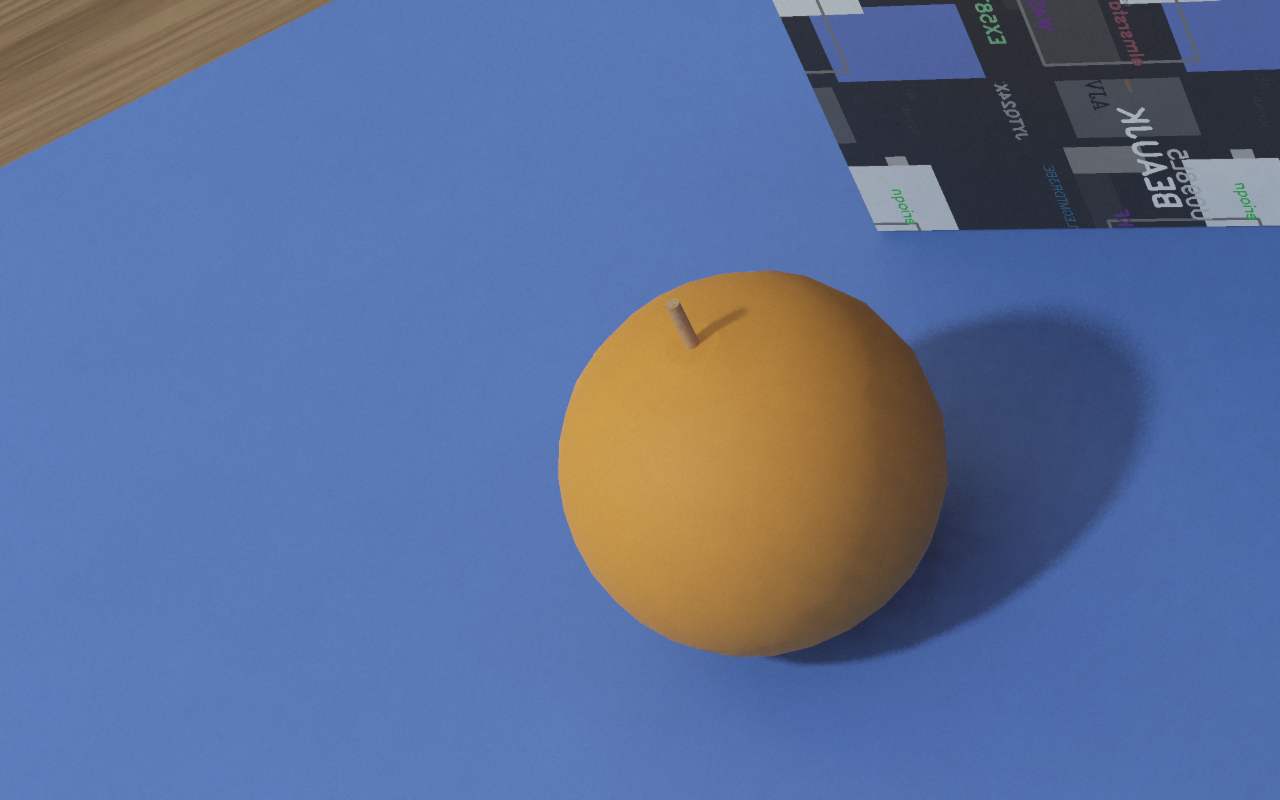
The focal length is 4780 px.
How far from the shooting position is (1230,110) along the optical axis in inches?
33.84

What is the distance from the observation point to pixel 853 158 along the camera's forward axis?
90.2cm

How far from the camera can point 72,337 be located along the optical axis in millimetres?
982

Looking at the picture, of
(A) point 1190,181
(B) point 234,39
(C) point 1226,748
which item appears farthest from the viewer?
(B) point 234,39

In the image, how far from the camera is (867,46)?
0.877 metres

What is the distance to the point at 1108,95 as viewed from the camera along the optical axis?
0.867 meters

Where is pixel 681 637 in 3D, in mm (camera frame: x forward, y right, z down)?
(832, 7, 41)

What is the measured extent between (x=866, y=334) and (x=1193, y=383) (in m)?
0.072

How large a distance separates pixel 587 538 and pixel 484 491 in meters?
0.081

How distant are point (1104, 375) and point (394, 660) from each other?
0.141m

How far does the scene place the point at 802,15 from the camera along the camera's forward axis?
87.6 cm

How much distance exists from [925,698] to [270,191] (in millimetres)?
224

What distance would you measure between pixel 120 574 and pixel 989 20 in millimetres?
204

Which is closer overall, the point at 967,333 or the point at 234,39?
the point at 967,333

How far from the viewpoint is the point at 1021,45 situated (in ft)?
2.833

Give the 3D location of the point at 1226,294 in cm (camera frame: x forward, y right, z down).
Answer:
(87.3, 10.7, -1.9)

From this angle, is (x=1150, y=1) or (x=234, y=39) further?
(x=234, y=39)

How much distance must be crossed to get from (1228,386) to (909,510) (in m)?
0.073

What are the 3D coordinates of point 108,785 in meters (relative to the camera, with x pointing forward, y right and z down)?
(0.890, -0.099, 0.072)

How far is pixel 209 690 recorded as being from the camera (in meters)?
0.897

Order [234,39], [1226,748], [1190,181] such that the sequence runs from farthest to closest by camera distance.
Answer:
[234,39], [1190,181], [1226,748]

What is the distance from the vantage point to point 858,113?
892 millimetres
